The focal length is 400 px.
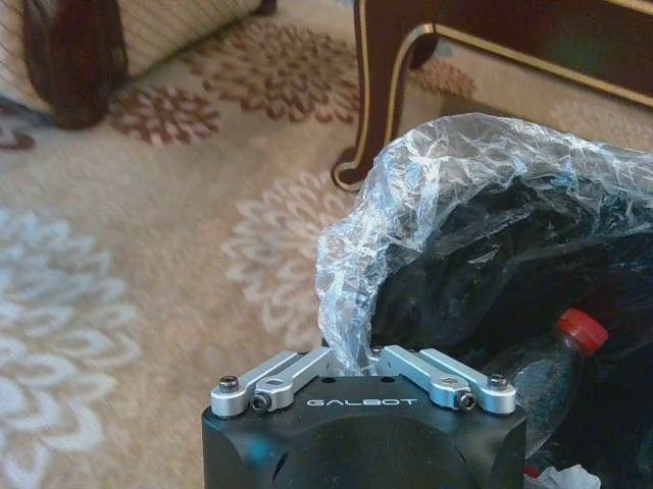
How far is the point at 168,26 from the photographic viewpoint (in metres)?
0.86

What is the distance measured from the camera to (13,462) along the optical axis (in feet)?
1.29

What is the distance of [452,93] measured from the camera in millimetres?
1230

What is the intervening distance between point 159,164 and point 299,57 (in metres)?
0.63

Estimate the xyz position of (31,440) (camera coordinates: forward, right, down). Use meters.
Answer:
(0.407, -0.305, 0.195)

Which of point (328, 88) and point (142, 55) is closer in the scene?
point (142, 55)

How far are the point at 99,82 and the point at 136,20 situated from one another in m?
0.15

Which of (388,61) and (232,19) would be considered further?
(232,19)

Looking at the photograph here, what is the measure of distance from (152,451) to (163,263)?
0.856ft

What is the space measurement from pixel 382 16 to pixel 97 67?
19.66 inches

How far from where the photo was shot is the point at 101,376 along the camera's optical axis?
463 mm

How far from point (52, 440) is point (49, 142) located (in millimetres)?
534

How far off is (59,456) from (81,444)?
2.0 centimetres

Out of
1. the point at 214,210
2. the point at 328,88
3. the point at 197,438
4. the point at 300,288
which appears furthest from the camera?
the point at 328,88

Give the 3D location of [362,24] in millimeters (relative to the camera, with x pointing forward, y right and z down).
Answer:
(590, 49, -332)

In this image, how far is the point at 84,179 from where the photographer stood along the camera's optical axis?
665 mm

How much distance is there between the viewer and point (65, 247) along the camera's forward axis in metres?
0.57

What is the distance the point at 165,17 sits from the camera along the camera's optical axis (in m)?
0.84

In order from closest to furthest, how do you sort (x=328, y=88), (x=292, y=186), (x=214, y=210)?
(x=214, y=210) → (x=292, y=186) → (x=328, y=88)

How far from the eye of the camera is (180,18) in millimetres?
891

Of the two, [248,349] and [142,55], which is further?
[142,55]

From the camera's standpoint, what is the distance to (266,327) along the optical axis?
1.808 ft

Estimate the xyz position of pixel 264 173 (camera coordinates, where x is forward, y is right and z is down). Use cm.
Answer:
(77.6, -12.5, -14.7)
